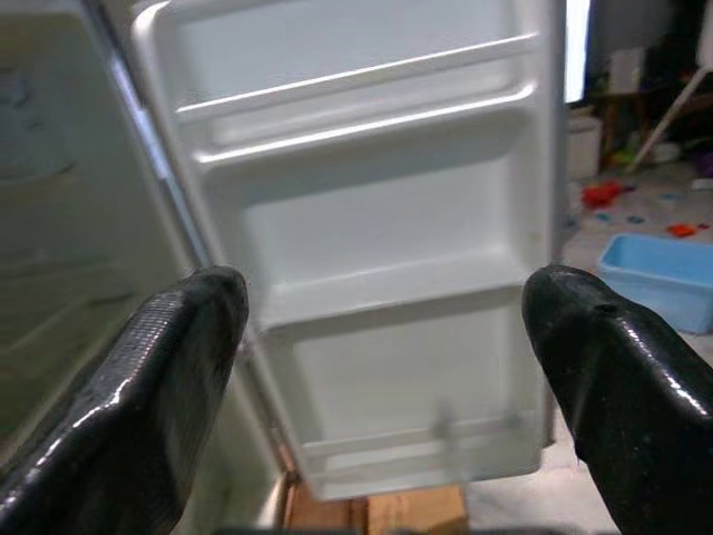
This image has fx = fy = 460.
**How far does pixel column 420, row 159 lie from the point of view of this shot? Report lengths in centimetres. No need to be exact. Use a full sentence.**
Along the camera's viewing axis, pixel column 420, row 159 is 43 centimetres out.

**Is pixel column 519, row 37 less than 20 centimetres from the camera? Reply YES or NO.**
NO

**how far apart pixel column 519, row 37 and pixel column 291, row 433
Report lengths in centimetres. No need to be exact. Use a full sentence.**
The Euclidean distance from pixel column 519, row 37 to pixel column 291, row 433 measures 52 centimetres.

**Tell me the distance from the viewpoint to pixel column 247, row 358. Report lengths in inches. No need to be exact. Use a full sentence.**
Pixel column 247, row 358 sits 22 inches from the camera.

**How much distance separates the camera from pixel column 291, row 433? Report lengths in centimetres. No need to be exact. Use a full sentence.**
The depth of pixel column 291, row 433 is 59 centimetres.

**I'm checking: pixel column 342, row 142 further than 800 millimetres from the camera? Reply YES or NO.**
NO

